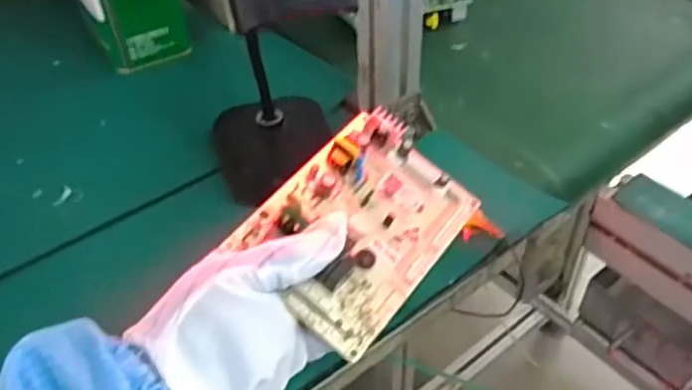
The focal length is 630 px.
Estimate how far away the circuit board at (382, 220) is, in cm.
37.6
